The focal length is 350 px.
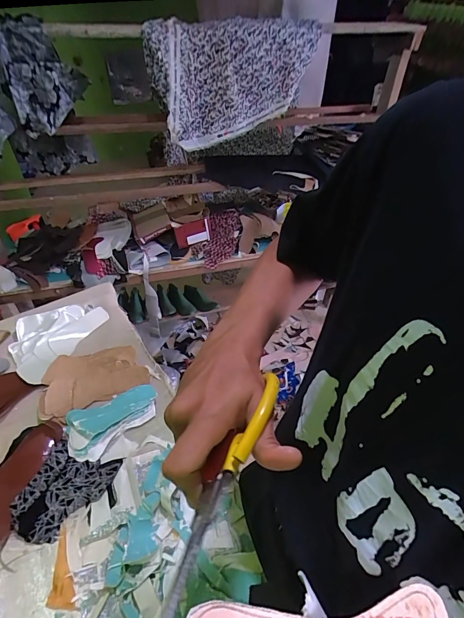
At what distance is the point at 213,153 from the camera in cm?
141.3

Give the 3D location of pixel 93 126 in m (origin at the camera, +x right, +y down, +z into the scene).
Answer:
(-0.417, -0.551, 1.051)

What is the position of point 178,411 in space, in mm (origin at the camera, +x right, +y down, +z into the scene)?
(-39, 74, 253)

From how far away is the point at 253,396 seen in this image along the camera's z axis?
264 mm

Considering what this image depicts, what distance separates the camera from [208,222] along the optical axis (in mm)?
1366

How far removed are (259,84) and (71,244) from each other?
0.825 metres

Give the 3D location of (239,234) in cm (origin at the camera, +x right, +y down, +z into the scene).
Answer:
(3.2, -30.6, 142.8)

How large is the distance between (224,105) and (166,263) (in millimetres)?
572

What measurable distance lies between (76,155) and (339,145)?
3.148ft

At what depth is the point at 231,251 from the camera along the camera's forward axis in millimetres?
1406

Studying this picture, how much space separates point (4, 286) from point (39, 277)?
4.45 inches

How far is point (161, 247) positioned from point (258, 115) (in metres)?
0.579

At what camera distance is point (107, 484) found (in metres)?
0.631

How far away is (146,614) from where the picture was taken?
0.507 m

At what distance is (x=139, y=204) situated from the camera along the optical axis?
1.443 m

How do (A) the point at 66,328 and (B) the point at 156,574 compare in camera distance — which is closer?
(B) the point at 156,574

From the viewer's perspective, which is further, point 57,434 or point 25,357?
point 25,357

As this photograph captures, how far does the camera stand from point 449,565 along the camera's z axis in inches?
8.73

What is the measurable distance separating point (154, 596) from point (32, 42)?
1.134m

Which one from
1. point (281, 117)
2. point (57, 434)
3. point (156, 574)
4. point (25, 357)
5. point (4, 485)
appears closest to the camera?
point (156, 574)

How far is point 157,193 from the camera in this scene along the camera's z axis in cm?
135.1

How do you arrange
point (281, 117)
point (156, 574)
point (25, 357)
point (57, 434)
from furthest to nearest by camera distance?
point (281, 117) → point (25, 357) → point (57, 434) → point (156, 574)

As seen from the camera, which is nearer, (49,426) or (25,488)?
(25,488)
